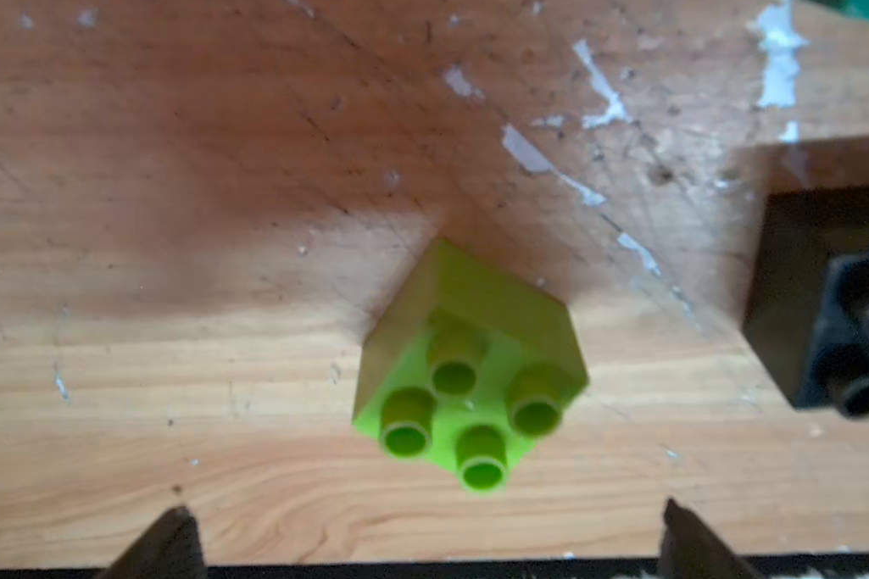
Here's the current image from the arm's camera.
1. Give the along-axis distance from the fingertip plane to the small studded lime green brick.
0.010m.
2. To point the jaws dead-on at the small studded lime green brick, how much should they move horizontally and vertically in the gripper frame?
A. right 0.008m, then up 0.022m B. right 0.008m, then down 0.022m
A
